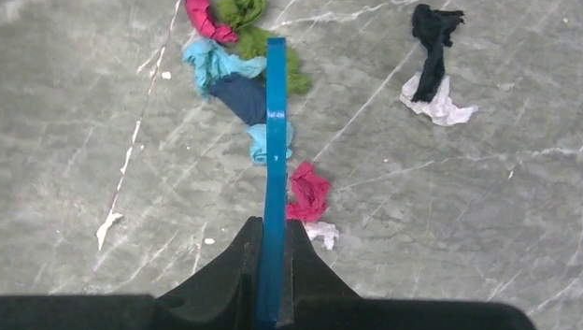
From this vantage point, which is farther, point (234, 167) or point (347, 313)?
point (234, 167)

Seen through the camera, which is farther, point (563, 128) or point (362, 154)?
point (563, 128)

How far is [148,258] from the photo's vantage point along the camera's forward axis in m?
0.341

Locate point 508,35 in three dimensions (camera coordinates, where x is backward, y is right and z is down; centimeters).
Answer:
(-37.4, 20.0, -12.0)

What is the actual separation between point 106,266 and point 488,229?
352 millimetres

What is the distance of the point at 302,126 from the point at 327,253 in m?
0.117

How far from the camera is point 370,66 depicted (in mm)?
356

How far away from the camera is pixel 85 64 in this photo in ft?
1.042

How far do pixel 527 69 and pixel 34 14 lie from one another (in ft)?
1.393

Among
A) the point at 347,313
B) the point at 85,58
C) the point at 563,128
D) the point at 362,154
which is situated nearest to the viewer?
the point at 347,313

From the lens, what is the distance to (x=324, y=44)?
0.347 meters

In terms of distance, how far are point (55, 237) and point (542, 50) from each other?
46.4 cm

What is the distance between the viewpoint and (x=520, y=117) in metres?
0.385

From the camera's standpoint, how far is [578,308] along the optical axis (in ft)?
1.378

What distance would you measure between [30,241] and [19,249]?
0.011m

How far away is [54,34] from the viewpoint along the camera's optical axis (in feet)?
1.023

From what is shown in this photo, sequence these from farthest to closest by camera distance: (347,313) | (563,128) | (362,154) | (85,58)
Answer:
(563,128) → (362,154) → (85,58) → (347,313)

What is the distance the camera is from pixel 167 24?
325 millimetres

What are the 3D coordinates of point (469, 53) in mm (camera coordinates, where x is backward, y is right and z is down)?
(-370, 162, -101)

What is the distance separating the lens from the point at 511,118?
384 millimetres

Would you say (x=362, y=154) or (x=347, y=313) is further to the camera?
(x=362, y=154)

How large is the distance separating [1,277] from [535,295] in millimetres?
496

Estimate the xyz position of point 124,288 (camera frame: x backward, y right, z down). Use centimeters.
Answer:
(-34.0, -14.2, 10.5)
